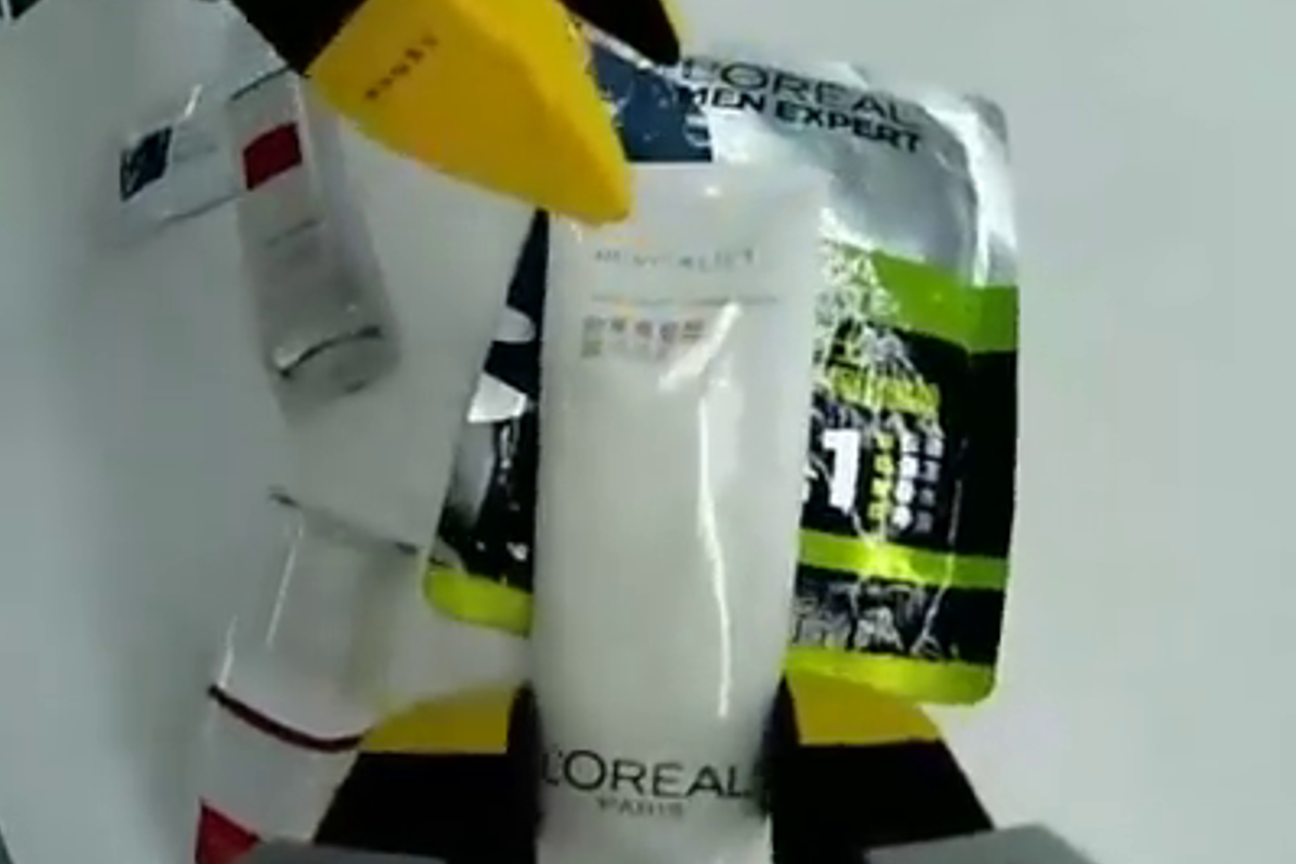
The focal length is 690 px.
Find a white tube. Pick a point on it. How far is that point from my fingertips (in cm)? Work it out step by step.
Where the fingertips would meet: pixel (713, 661), depth ≈ 12.8 cm
White tube: pixel (680, 306), depth ≈ 12.2 cm
Forward = object depth - fingertip depth = 12.2 - 12.8 = -0.6 cm
Right of the fingertips ≈ -0.7 cm
Down from the fingertips ≈ -6.9 cm
Straight-line distance = √(forward² + right² + down²) = √((-0.6)² + (-0.7)² + (-6.9)²) = 7.0 cm
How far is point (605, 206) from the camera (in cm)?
9.1
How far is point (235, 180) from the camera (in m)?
0.133
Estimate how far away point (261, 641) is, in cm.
10.0
